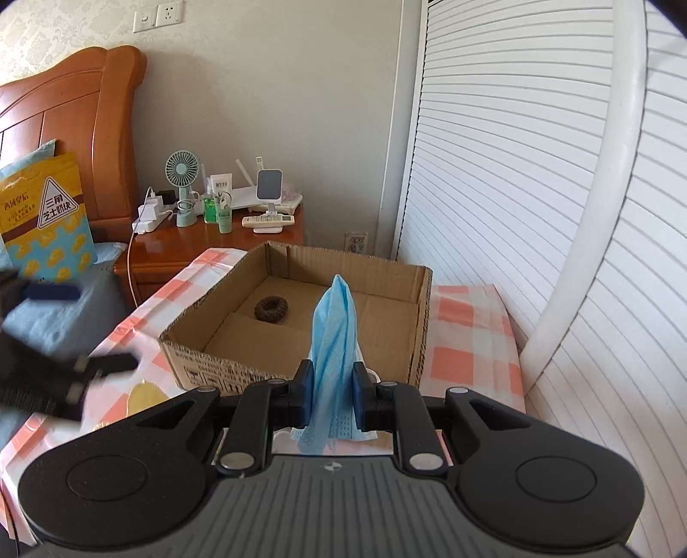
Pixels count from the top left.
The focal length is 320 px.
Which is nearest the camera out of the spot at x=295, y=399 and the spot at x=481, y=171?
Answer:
the spot at x=295, y=399
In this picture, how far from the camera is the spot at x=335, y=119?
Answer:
roughly 897 millimetres
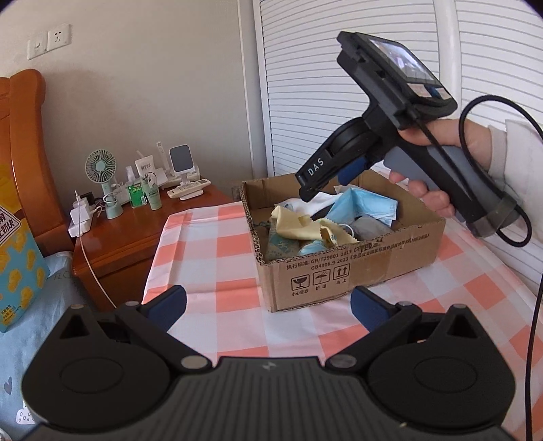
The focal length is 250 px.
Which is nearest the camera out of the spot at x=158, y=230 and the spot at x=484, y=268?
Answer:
the spot at x=484, y=268
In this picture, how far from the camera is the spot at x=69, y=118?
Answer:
roughly 613 millimetres
